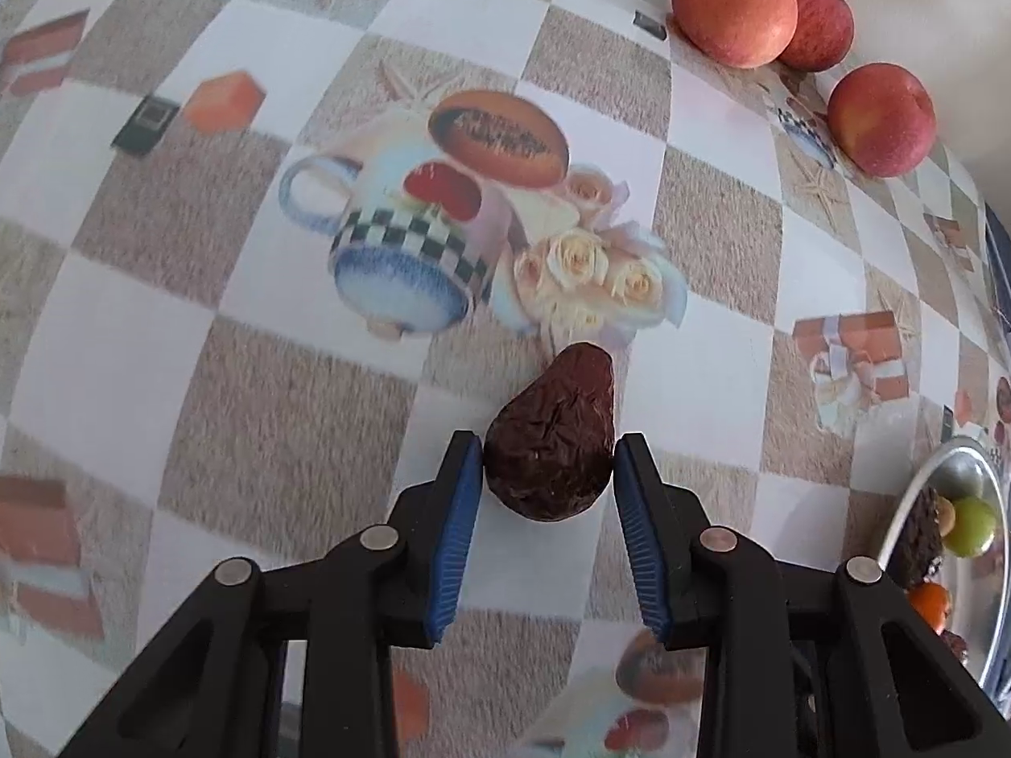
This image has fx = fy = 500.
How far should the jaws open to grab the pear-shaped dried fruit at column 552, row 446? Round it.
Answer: I'd estimate 3 centimeters.
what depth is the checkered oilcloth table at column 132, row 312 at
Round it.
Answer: Close to 11 centimeters.
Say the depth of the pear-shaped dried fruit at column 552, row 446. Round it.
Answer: Somewhere near 12 centimeters.
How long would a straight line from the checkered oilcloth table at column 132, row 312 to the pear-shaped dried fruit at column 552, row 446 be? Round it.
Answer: 13 centimeters or so.
